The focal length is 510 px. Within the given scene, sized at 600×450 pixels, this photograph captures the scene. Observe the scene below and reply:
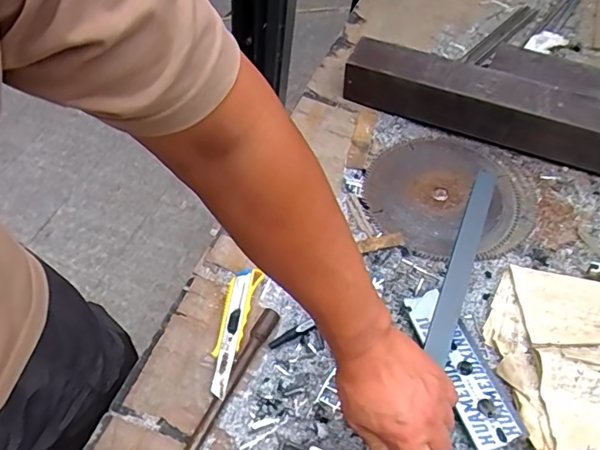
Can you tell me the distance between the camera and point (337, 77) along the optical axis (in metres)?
0.987

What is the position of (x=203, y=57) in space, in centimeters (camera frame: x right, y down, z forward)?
(-5.5, -9.5, 29.1)

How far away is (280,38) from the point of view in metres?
0.696

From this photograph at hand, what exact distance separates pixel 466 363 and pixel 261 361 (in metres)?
0.259

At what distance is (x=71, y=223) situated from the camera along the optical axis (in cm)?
168.1

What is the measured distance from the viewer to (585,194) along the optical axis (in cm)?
82.9

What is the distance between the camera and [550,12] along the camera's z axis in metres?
1.150

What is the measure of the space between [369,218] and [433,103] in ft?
0.768

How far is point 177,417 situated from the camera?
609mm

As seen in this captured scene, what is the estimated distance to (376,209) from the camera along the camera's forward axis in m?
0.796

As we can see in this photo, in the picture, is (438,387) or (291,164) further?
(438,387)

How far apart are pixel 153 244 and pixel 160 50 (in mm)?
1382

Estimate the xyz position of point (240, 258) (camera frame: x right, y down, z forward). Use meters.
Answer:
(-0.087, 0.049, 0.741)

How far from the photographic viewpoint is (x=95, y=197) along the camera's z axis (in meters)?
1.713

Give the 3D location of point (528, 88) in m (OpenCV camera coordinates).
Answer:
(0.377, -0.225, 0.838)

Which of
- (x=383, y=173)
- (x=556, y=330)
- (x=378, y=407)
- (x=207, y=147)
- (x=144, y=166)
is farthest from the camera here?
(x=144, y=166)

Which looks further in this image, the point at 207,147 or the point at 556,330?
the point at 556,330

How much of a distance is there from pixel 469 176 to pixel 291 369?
1.419 ft

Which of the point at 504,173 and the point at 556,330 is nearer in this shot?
the point at 556,330

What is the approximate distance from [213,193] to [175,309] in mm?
367

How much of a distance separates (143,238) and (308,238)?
1312 mm

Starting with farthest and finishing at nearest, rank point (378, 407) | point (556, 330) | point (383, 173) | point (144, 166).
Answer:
point (144, 166)
point (383, 173)
point (556, 330)
point (378, 407)

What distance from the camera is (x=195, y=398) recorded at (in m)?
0.624
